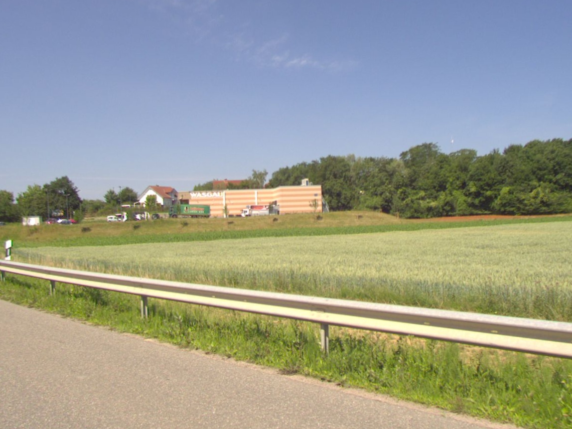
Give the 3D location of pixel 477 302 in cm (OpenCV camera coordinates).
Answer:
(472, 212, 1232)

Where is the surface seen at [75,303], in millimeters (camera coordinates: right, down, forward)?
(-4270, 1761, 10069)

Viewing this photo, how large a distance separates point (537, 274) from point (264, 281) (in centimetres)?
881

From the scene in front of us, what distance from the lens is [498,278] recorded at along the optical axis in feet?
42.8

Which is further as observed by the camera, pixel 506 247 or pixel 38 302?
pixel 506 247

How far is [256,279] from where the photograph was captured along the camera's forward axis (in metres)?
18.2

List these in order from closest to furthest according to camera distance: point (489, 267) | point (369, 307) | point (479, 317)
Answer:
point (479, 317) < point (369, 307) < point (489, 267)

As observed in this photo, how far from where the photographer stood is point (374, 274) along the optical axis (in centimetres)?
1513

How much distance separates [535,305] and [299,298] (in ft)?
21.4

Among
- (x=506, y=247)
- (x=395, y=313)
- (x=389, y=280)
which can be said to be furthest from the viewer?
(x=506, y=247)

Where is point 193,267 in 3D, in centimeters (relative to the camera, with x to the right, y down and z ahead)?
(-392, 219, 2124)

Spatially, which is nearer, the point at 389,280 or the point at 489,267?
the point at 389,280

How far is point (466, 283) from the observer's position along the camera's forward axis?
42.1ft

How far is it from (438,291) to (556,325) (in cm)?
334

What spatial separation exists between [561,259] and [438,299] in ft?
29.3

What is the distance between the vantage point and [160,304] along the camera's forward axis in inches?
432

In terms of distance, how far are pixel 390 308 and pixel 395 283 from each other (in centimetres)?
115

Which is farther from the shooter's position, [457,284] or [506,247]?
[506,247]

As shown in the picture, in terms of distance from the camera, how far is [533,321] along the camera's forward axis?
10.8m

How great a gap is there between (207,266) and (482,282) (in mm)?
11688

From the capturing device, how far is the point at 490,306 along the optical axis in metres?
11.9

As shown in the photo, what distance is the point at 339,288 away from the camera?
15.6 meters

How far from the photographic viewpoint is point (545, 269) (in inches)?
612
